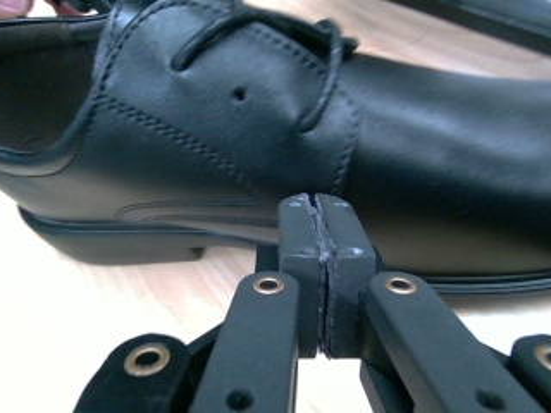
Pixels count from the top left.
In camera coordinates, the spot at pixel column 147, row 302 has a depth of 18 centimetres.
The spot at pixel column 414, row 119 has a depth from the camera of 10 centimetres.
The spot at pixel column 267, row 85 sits 10 centimetres from the camera.
